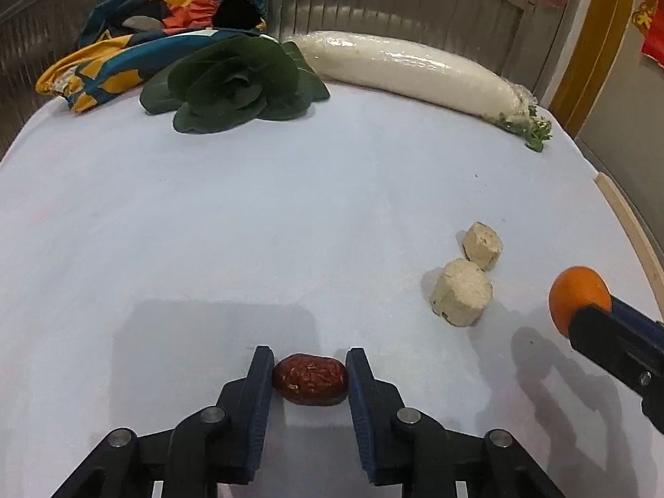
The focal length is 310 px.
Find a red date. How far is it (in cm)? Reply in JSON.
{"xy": [305, 379], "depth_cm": 11.1}
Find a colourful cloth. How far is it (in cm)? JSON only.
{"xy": [114, 58], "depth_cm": 22.6}
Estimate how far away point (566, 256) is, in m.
0.19
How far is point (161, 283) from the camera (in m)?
0.14
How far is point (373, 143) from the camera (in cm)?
23.0
